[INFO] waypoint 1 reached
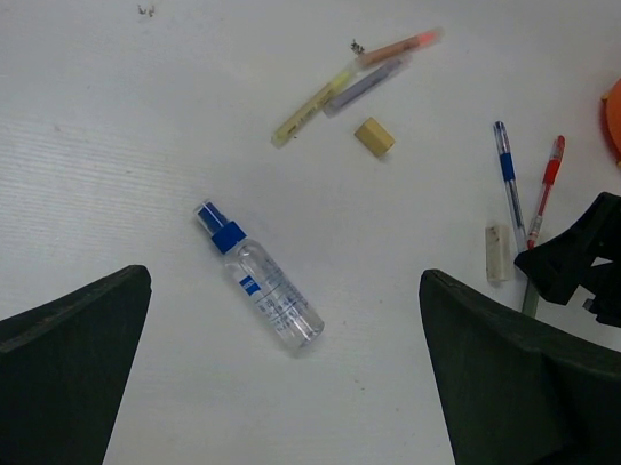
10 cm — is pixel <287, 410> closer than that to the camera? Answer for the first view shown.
nope
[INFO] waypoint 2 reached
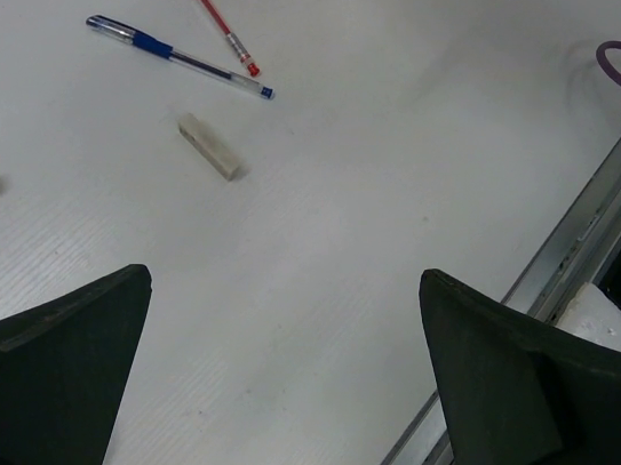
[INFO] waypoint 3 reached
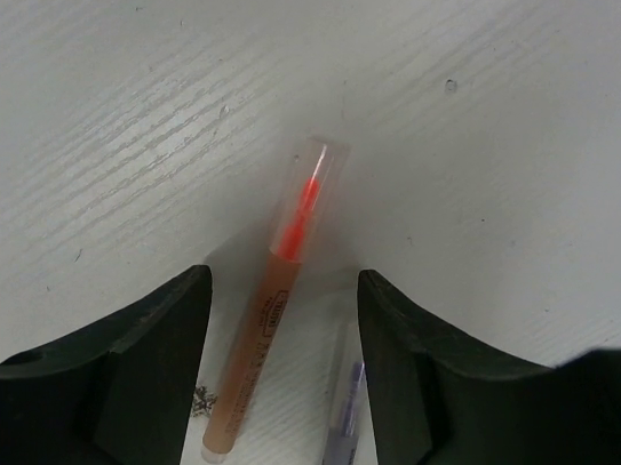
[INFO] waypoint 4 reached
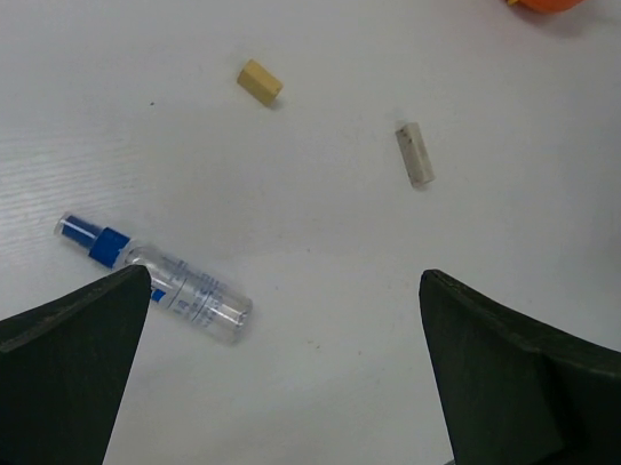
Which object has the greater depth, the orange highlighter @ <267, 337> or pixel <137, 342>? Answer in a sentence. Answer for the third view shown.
I'd go with the orange highlighter @ <267, 337>.
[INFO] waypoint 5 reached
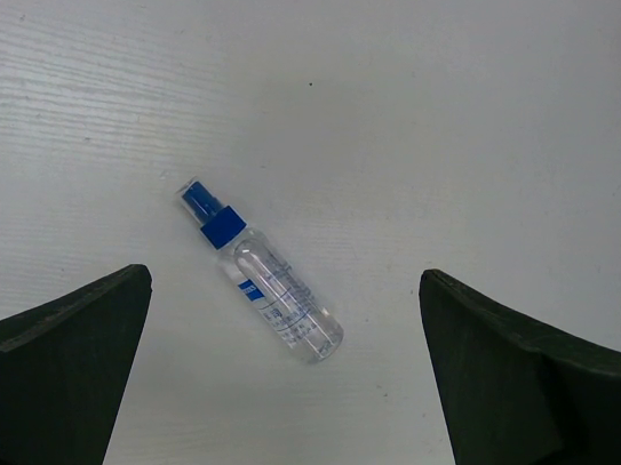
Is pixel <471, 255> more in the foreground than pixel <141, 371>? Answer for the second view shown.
nope
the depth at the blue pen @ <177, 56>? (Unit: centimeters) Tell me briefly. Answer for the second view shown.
Maybe 34.1 cm.
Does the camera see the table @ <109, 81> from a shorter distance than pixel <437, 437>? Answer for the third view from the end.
nope
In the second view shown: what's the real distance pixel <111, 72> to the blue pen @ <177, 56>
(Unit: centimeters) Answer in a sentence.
The distance is about 5.1 cm.
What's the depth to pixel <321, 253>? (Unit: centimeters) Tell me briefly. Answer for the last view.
Maybe 29.4 cm.
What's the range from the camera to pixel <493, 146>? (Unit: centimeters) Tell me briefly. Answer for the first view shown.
47.3 cm, roughly.
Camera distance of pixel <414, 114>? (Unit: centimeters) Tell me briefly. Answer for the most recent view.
31.9 cm or so.
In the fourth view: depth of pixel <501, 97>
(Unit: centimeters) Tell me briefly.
Depth: 47.0 cm.
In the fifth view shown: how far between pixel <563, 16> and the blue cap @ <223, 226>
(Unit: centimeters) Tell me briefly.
Close to 33.3 cm.
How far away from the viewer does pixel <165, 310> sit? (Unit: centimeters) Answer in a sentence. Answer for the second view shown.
I'd estimate 30.8 cm.
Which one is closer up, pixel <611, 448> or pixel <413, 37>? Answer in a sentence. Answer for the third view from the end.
It looks like pixel <611, 448> is nearer.
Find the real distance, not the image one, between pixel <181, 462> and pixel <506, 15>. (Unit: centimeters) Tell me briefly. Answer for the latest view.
approx 39.3 cm
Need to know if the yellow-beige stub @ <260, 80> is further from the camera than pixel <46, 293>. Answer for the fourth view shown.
yep
